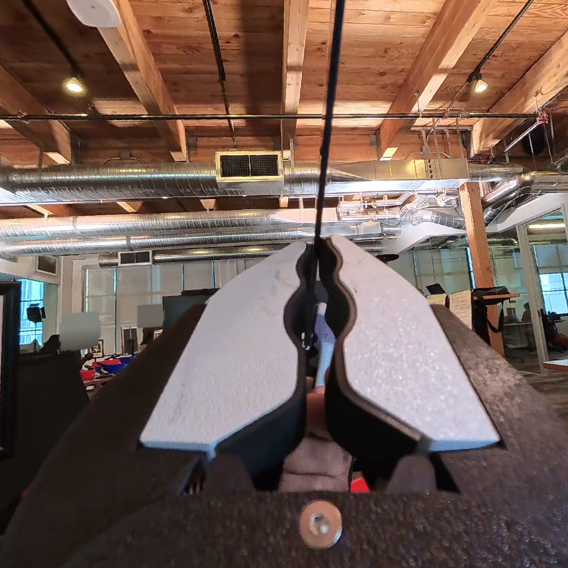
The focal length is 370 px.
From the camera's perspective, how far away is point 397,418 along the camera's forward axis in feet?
0.22

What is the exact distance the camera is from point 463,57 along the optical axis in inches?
125.75

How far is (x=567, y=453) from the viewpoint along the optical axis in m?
0.06

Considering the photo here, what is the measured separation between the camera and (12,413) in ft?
2.38

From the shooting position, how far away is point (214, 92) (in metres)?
3.71

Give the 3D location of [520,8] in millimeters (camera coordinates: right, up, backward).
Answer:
(1944, 2263, -2685)

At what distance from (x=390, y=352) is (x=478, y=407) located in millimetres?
20

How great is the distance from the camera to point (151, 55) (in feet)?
10.43

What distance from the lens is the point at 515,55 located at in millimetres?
3193

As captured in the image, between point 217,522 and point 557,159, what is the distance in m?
5.28

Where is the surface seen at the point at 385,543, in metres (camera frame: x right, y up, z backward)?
(0.014, -0.033, -0.048)

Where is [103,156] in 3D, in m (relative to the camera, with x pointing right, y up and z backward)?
(-2.086, 1.538, -4.505)

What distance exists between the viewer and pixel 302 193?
4153mm

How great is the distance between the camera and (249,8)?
2720mm
